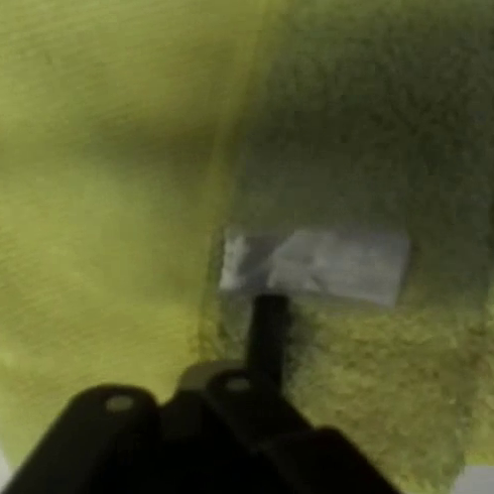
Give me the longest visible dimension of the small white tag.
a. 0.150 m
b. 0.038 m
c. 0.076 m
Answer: b. 0.038 m
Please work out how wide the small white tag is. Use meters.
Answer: 0.014 m
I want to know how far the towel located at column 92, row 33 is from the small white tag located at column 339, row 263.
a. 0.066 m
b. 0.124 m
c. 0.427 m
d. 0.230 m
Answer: a. 0.066 m
